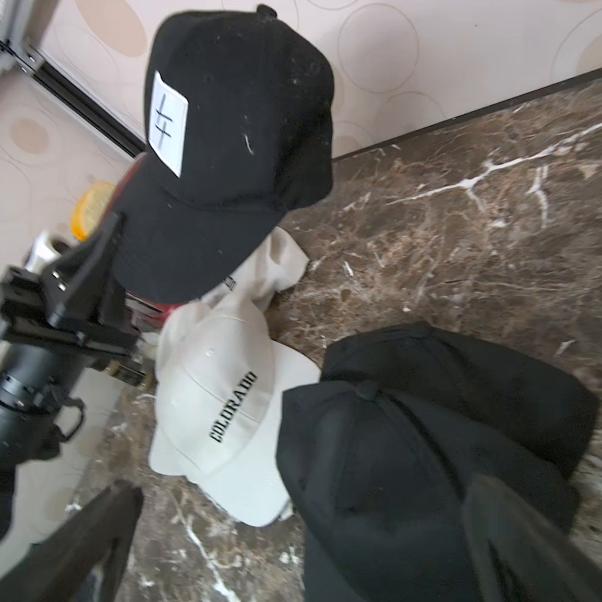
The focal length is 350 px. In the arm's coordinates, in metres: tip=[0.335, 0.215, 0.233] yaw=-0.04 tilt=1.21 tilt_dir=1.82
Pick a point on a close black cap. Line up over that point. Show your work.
Close black cap: at (380, 456)
Spot straight below the gripper: (506, 549)
Offset right in the picture ~ -0.034 m
Offset up in the picture ~ 0.039 m
Picture right, in the arm's axes = (cos(yaw), sin(yaw)) = (cos(-0.04), sin(-0.04)) = (0.999, -0.040)
Picture up, in the arm's axes = (-sin(yaw), cos(yaw)) = (0.040, 0.999)
Move = offset right * picture right + offset up * picture up = -0.034 * (0.999, -0.040) + 0.039 * (0.040, 0.999) = (-0.032, 0.040) m
Goal = tip + move = (0.335, 0.215) + (-0.032, 0.040) = (0.303, 0.255) m
Distance to move = sqrt((-0.032)**2 + 0.040**2) = 0.051 m
Already lined up (within 0.02 m)? 0.051 >= 0.02, so no
